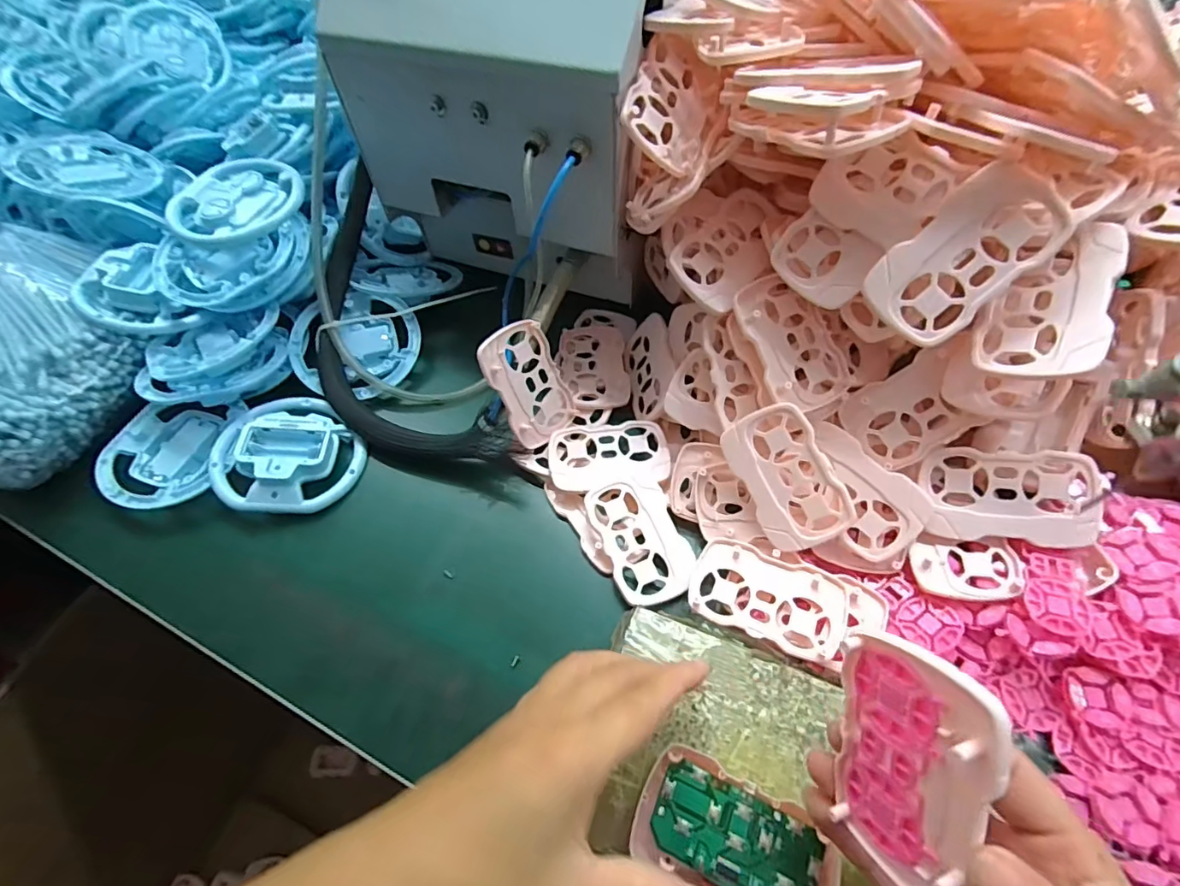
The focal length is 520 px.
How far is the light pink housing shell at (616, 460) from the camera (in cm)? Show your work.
Endpoints: (548, 464), (668, 449)
Physical size: about 8.9 cm
Apparent size = sqrt((668 - 548)^2 + (464 - 449)^2) = 121 px
Distance from the camera = focal length * physical size / apparent size = 520 * 8.9 / 121 = 38.2 cm
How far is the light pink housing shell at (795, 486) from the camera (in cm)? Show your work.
Endpoints: (752, 412), (824, 542)
Physical size: about 9.2 cm
Apparent size = sqrt((824 - 752)^2 + (542 - 412)^2) = 149 px
Distance from the camera = focal length * physical size / apparent size = 520 * 9.2 / 149 = 32.1 cm
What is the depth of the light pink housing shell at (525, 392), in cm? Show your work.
Endpoints: (499, 329), (552, 435)
Physical size: about 8.7 cm
Apparent size = sqrt((552 - 499)^2 + (435 - 329)^2) = 119 px
Distance from the camera = focal length * physical size / apparent size = 520 * 8.7 / 119 = 38.0 cm
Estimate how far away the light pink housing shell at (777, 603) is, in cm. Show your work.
Endpoints: (693, 571), (847, 629)
Physical size: about 10.0 cm
Apparent size = sqrt((847 - 693)^2 + (629 - 571)^2) = 165 px
Distance from the camera = focal length * physical size / apparent size = 520 * 10.0 / 165 = 31.5 cm
